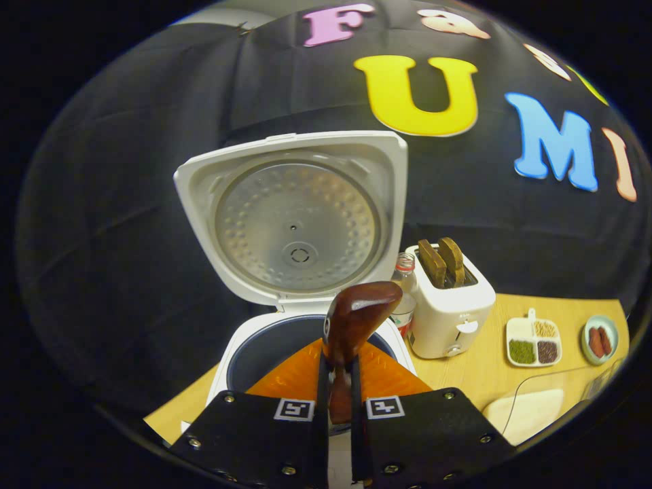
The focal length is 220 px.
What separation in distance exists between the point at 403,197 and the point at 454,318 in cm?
22.1

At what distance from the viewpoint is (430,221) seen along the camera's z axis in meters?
0.522

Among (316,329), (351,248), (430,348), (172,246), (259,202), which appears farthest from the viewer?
(172,246)

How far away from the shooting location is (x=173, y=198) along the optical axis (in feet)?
1.724

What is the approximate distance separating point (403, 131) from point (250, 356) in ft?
1.948

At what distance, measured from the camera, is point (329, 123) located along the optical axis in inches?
19.40

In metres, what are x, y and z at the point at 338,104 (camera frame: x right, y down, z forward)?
(0.027, -0.419, 0.459)

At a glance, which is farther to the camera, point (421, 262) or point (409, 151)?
point (409, 151)

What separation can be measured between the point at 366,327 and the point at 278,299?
214 mm

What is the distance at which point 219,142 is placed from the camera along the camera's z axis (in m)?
0.577

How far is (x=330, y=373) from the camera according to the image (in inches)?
3.83

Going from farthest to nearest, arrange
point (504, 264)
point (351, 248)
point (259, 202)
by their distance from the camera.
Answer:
1. point (504, 264)
2. point (351, 248)
3. point (259, 202)

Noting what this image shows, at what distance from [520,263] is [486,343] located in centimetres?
33.3

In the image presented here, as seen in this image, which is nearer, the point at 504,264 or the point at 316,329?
the point at 316,329

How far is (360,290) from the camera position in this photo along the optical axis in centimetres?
8.5

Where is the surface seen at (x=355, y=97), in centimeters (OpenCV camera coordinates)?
(7.0, -43.3, 43.6)

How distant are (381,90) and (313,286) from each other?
0.543 m

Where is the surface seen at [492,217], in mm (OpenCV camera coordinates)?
(440, -85, 452)

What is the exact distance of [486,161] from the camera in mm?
398

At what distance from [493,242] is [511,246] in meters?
0.068

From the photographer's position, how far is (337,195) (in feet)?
0.657

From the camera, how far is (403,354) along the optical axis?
20.1 cm

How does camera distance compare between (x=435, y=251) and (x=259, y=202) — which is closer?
(x=259, y=202)
